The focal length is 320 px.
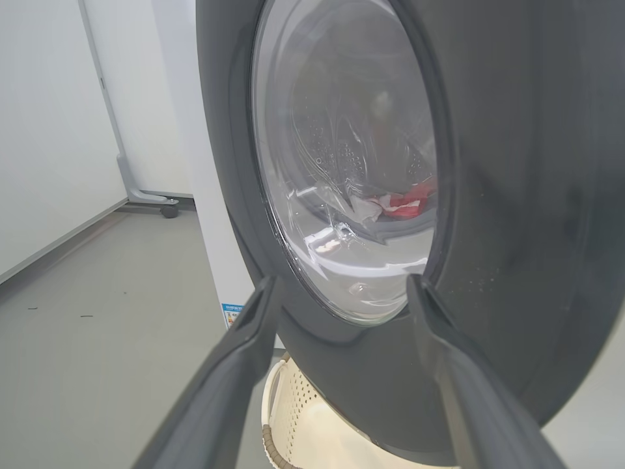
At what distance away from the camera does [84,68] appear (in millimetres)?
1011

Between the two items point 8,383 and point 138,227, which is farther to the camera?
point 138,227

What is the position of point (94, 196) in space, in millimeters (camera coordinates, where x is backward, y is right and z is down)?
(-1111, -719, -125)

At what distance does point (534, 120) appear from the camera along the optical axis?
98 mm

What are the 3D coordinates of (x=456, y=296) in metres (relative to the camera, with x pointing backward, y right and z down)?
(-0.145, 0.068, 0.030)

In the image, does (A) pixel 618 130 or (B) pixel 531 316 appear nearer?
(A) pixel 618 130

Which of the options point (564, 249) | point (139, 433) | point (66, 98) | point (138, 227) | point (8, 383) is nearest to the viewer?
point (564, 249)

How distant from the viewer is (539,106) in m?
0.10

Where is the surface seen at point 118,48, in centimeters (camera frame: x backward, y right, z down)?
(-101.7, -58.5, -56.4)

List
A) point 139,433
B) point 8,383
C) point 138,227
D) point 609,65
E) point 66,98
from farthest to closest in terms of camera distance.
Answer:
point 138,227 > point 66,98 > point 8,383 > point 139,433 > point 609,65

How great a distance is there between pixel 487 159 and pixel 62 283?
1101mm

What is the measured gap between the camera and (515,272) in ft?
0.38

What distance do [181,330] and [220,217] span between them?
0.37 meters

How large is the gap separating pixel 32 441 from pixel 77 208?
732mm

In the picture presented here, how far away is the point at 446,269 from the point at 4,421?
789 millimetres

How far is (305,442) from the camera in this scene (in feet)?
1.65

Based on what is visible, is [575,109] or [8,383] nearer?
[575,109]

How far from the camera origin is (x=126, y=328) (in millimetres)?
752

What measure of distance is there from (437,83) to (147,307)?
860mm

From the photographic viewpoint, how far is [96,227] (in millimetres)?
1196

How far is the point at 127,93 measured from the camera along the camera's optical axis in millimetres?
1087

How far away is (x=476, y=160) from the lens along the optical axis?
0.12 metres
